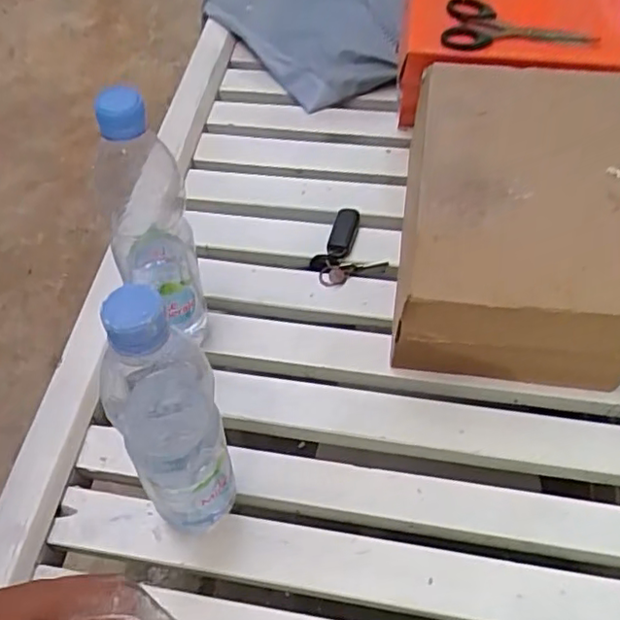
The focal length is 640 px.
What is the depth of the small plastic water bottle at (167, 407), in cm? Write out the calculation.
Edges: (108, 294), (222, 518)
Actual size ≈ 16.0 cm
Apparent size = √((222 − 108)² + (518 − 294)²) = 251 px
Depth = focal length × actual size / apparent size = 640 × 16.0 / 251 = 40.8 cm
